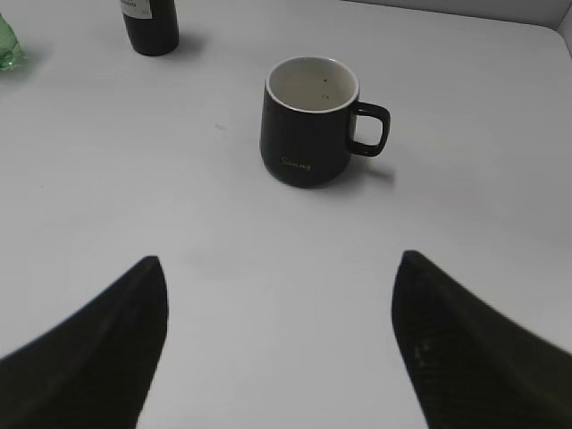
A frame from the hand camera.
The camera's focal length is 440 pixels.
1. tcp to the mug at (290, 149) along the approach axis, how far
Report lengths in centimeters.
25.7 cm.
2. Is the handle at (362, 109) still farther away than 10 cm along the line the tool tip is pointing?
yes
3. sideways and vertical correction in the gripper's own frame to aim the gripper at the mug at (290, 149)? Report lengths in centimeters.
It's 1.1 cm to the right and 4.3 cm down in the gripper's frame.
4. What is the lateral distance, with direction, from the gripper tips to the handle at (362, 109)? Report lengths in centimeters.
7.1 cm to the right, roughly.
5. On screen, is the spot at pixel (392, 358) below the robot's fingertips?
Yes.
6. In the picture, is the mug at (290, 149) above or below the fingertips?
In the picture, the mug at (290, 149) is above the fingertips.
